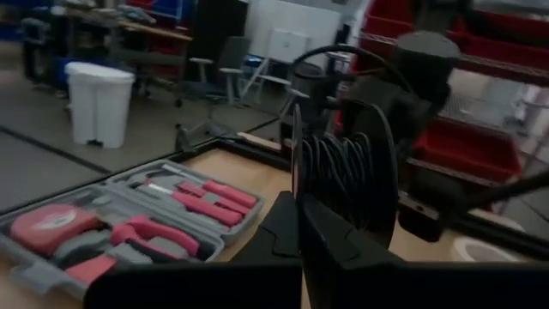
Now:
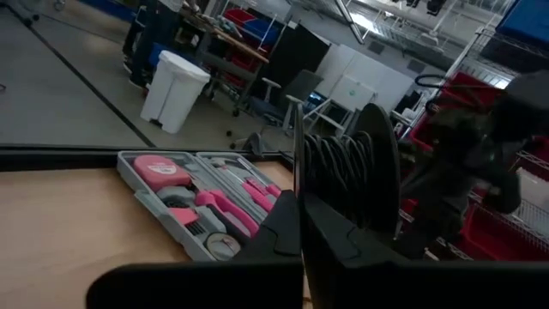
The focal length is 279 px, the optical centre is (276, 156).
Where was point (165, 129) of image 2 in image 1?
[107, 146]
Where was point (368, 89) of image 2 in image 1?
[300, 36]
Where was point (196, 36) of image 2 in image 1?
[105, 35]
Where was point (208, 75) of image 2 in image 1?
[130, 75]
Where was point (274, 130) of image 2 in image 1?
[222, 107]
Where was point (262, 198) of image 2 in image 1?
[197, 202]
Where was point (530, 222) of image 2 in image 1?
[475, 113]
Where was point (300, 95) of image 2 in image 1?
[236, 64]
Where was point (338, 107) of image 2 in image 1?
[278, 63]
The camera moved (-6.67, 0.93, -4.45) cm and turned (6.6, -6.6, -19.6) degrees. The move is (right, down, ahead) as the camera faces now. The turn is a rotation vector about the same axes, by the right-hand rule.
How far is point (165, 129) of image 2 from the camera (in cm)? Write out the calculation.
In image 1: (107, 146)
Lens distortion: small
Without the rotation = (107, 146) rotated by (-6.6, 6.6, 19.6) degrees = (156, 130)
Shift in x = 156 - 165 = -9 px, too small to triangulate
Depth ≈ 259.6 cm
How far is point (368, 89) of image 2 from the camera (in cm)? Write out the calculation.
In image 1: (300, 36)
Lens distortion: small
Without the rotation = (300, 36) rotated by (-6.6, 6.6, 19.6) degrees = (364, 89)
Shift in x = 364 - 368 = -4 px, too small to triangulate
Depth ≈ 462.9 cm
